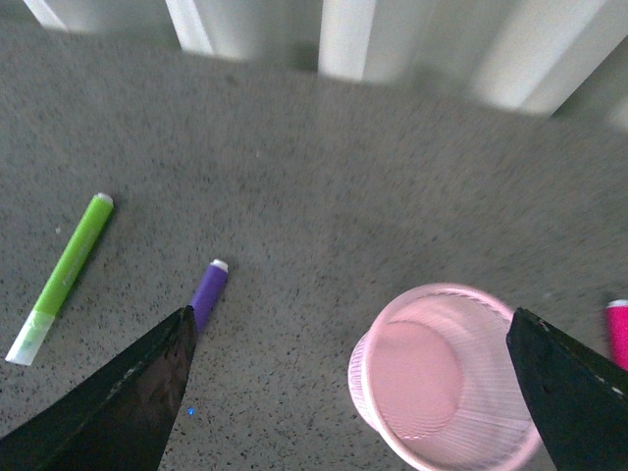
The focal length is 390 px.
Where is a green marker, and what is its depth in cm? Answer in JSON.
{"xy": [35, 328], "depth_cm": 27.2}
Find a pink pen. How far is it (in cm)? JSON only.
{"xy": [618, 308], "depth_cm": 31.4}
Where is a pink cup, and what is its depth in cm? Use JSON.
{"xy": [433, 380], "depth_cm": 27.8}
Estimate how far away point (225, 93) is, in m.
0.387
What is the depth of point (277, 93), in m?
0.391
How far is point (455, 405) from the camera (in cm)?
26.9
